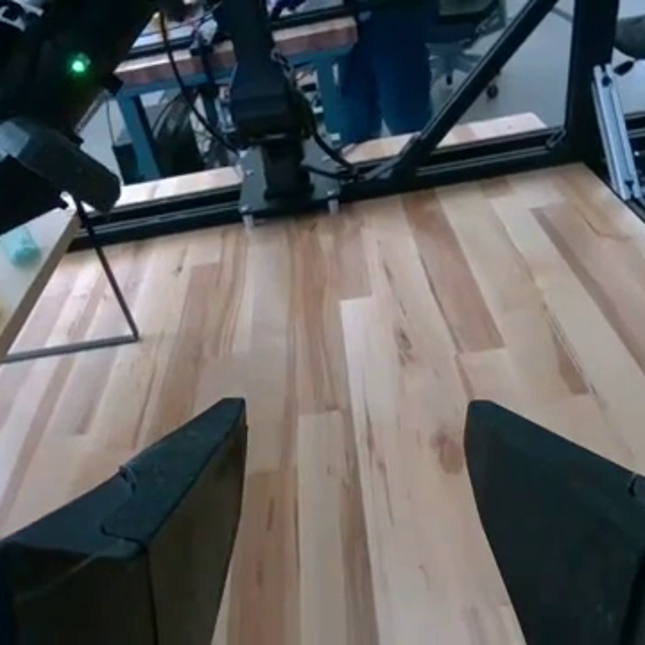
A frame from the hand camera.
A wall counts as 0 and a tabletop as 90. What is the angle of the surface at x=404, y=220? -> roughly 90°
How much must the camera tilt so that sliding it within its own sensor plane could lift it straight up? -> roughly 38°
